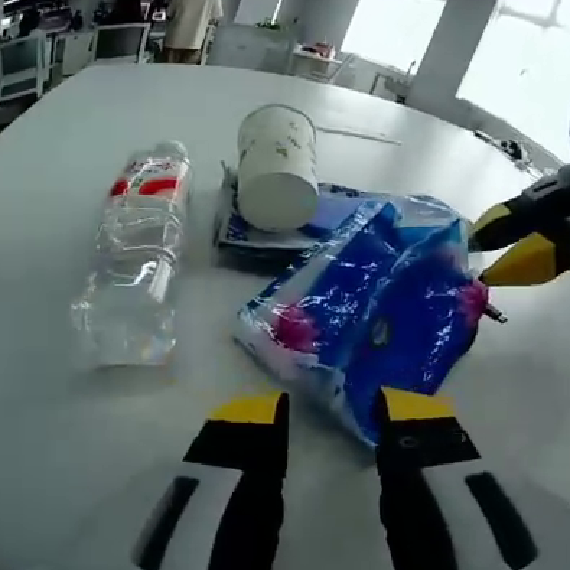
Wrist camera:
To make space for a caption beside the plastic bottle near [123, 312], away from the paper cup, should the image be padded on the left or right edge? Left
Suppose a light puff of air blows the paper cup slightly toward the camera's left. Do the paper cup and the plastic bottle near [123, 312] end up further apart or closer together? Closer together
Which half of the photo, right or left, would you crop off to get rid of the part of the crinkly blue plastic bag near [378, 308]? Right
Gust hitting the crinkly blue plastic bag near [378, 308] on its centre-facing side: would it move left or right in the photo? Right
